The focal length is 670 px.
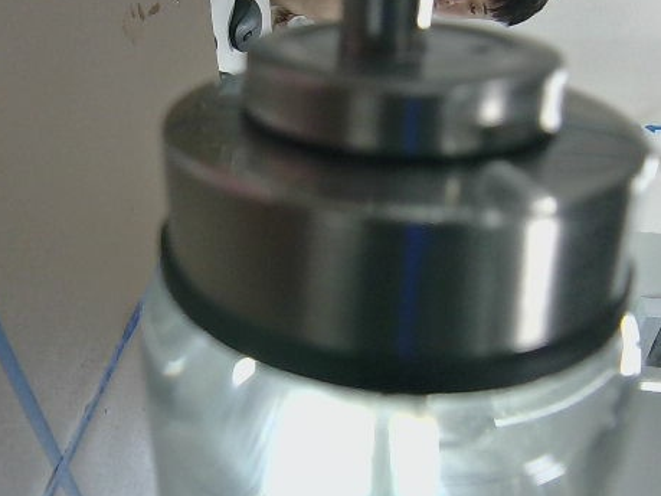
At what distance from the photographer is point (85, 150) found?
1.298 feet

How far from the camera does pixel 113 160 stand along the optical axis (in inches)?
17.06

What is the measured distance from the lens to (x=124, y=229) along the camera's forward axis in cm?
46.2

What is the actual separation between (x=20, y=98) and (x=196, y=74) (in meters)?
0.28

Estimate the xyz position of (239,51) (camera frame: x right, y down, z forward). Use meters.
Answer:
(-0.148, -0.322, 1.067)

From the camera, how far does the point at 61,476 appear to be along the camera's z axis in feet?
1.32

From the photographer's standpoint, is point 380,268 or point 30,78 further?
point 30,78

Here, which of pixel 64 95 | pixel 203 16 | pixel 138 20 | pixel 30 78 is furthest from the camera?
pixel 203 16

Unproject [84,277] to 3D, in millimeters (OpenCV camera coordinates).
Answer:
(-154, 19, 409)

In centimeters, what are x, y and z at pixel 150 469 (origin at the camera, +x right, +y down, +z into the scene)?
(-15.0, 18.4, 55.8)

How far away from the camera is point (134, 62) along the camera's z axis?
1.487 ft

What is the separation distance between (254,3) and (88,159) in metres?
0.77

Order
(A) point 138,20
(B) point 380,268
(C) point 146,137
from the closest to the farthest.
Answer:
1. (B) point 380,268
2. (A) point 138,20
3. (C) point 146,137

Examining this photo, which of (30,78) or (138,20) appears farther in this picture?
(138,20)

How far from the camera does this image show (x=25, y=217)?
336 mm

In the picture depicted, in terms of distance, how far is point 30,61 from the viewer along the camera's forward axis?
328mm

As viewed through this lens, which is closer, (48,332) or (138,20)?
(48,332)

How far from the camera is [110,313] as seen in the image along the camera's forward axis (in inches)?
17.79

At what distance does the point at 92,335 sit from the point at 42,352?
0.198 feet

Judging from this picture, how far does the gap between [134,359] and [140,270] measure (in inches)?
2.66

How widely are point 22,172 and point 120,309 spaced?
160 mm

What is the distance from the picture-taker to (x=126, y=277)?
472mm

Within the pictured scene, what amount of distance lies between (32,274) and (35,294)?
0.038ft
